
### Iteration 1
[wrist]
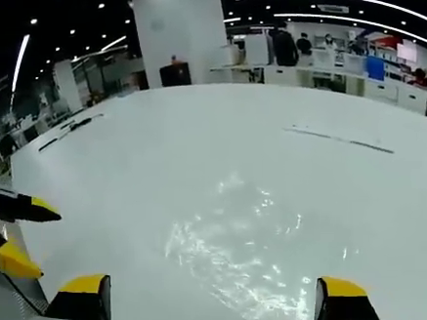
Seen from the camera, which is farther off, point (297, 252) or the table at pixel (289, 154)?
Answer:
The table at pixel (289, 154).
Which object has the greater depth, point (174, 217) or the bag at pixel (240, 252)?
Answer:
Point (174, 217).
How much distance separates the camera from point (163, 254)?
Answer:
Around 220 mm.

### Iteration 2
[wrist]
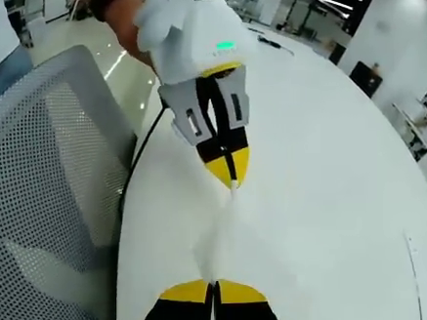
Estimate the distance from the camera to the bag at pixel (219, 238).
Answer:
Around 222 mm.

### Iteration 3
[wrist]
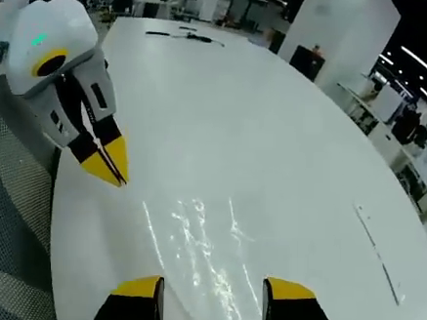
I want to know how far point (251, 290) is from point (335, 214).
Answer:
Around 256 mm.
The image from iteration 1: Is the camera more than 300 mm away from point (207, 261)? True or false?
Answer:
False.
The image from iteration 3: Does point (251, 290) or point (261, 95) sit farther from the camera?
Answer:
Point (261, 95).

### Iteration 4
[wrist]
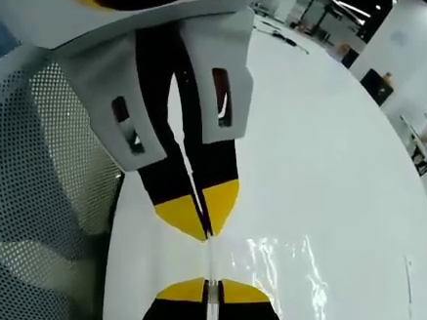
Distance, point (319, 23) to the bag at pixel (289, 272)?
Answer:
Around 5616 mm.
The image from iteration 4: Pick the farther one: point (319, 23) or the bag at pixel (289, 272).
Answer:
Point (319, 23).
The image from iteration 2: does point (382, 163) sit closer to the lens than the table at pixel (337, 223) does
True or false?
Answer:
False.
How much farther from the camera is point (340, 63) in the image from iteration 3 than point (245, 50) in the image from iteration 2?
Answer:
1702 mm.
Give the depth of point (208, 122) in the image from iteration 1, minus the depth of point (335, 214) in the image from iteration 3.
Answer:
245 mm.
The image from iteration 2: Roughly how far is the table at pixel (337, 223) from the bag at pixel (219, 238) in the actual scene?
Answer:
Around 205 mm.
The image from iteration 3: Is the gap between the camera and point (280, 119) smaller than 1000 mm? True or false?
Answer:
True.
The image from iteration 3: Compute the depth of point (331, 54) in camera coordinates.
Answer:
Around 1778 mm.
